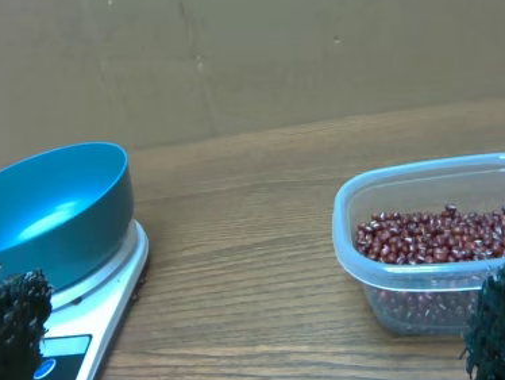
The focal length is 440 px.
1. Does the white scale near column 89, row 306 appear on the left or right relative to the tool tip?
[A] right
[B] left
B
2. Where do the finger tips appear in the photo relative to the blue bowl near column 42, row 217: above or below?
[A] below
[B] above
A
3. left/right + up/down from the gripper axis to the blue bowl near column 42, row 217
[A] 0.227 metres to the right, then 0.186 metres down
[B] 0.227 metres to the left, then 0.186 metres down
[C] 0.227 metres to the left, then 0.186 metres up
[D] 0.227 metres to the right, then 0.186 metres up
B
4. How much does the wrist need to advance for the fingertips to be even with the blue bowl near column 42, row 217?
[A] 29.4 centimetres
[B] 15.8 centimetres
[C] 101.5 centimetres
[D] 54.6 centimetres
A
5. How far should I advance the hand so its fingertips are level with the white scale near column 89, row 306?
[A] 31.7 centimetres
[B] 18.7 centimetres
B
